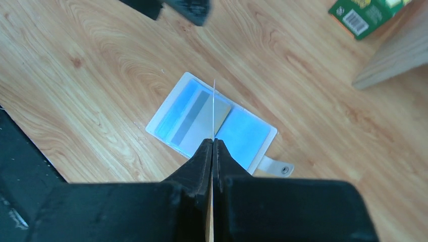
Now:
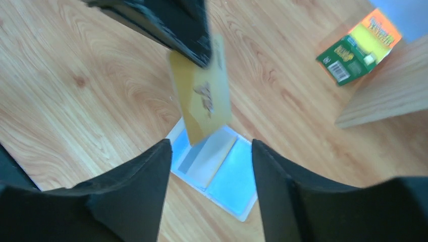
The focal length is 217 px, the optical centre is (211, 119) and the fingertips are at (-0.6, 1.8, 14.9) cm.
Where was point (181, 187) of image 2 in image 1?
[176, 158]
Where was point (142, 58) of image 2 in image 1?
[132, 33]
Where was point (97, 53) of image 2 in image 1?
[90, 34]
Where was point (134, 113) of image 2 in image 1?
[127, 89]
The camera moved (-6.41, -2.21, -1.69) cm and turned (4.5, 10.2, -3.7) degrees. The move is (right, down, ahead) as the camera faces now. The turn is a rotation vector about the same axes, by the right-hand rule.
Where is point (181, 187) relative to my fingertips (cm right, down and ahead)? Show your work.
In image 1: (176, 158)
Lens distortion: small
Without the rotation = (176, 158) rotated by (-4.5, -10.2, 3.7) degrees = (130, 174)
Disparity in x = 130 - 181 = -51 px
Pixels from centre = 130 - 211 = -81 px
Depth = (focal length · move right - pixels from centre · move ahead) / disparity = (217 · (-6.41) - (-81) · (-1.69)) / (-51) = (-1390.97 - 136.89) / (-51) = -1527.86 / (-51) = 30.0 cm
Right of the camera = (x - centre x) · depth / focal length = (181 - 211) · 30.0 / 217 = -4.1 cm
Down from the camera = (y - centre y) · depth / focal length = (187 - 119) · 30.0 / 217 = 9.4 cm
Offset = (right, down, depth) - fingertips = (-4.1, 9.4, 30.0) - (-0.6, 1.8, 14.9) = (-3.5, 7.6, 15.1) cm
If I closed now, would that point be between the fingertips? no
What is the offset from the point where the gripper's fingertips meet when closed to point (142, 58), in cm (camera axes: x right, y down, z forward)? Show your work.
In image 1: (132, 33)
Lens distortion: small
Without the rotation = (132, 33) rotated by (-4.5, -10.2, 3.7) degrees = (94, 40)
Disparity in x = 94 - 142 = -48 px
Pixels from centre = 94 - 211 = -117 px
Depth = (focal length · move right - pixels from centre · move ahead) / disparity = (217 · (-6.41) - (-117) · (-1.69)) / (-48) = (-1390.97 - 197.73) / (-48) = -1588.7 / (-48) = 33.1 cm
Right of the camera = (x - centre x) · depth / focal length = (142 - 211) · 33.1 / 217 = -10.5 cm
Down from the camera = (y - centre y) · depth / focal length = (58 - 119) · 33.1 / 217 = -9.3 cm
Offset = (right, down, depth) - fingertips = (-10.5, -9.3, 33.1) - (-0.6, 1.8, 14.9) = (-9.9, -11.1, 18.2) cm
If I closed now, would that point be between the fingertips? no
